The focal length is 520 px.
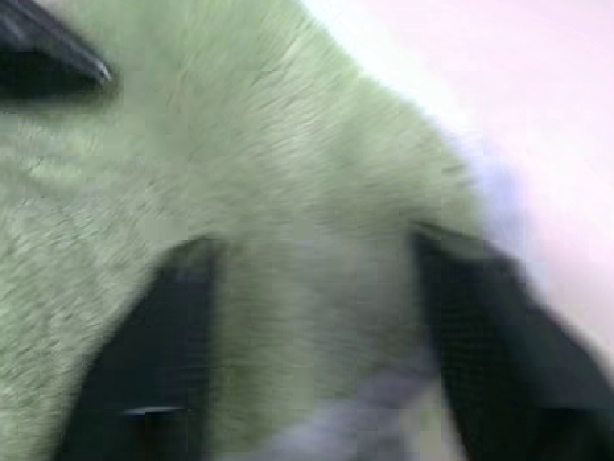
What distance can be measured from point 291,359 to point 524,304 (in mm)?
42

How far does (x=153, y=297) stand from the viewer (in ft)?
0.252

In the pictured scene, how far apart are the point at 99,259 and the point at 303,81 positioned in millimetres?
64

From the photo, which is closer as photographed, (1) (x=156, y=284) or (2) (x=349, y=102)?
(1) (x=156, y=284)

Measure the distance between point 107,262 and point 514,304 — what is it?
2.82 inches

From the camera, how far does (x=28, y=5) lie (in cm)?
11.8

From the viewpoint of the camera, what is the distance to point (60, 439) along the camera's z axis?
6.1cm

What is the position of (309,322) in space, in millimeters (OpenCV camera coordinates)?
(0, 18, 101)

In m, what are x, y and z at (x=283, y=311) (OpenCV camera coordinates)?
(-0.005, 0.016, 0.102)

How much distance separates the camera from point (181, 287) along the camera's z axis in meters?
0.079

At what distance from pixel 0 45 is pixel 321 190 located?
81mm

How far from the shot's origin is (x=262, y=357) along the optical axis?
9.6 centimetres

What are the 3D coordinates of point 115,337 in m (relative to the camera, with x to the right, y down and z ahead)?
(-0.027, 0.015, 0.071)

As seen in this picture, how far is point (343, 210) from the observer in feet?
0.370

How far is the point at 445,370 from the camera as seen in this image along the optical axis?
0.085 meters

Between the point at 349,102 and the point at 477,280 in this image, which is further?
the point at 349,102

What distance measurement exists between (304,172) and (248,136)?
0.016 m

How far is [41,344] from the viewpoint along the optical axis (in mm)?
85

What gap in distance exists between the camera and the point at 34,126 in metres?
0.119
